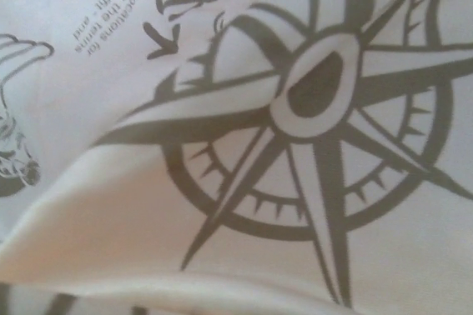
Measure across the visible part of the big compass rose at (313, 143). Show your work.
Actual size: about 8.9 cm
Edge pixels: (183, 257), (439, 34)
Apparent size = sqrt((439 - 183)^2 + (257 - 34)^2) = 340 px
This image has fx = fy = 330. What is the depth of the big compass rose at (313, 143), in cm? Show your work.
Depth = focal length * actual size / apparent size = 330 * 8.9 / 340 = 8.6 cm
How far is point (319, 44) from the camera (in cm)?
8.6
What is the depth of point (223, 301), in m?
0.07
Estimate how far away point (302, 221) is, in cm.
8.2
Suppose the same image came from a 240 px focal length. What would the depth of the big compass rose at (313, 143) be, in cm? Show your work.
Depth = focal length * actual size / apparent size = 240 * 8.9 / 340 = 6.3 cm
